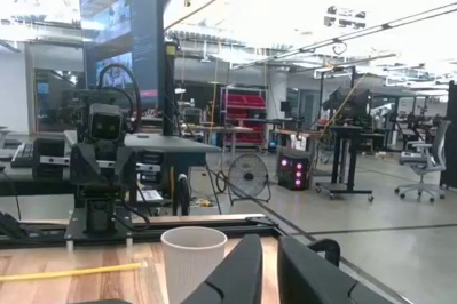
- Estimate how far the white cup at column 183, row 248 sits to the left or right of the gripper tips.
- Something like 70 mm to the left.
- What is the depth gap between the gripper fingertips and the white cup at column 183, row 248, along the approach direction only?
- 279 mm from the fingertips.
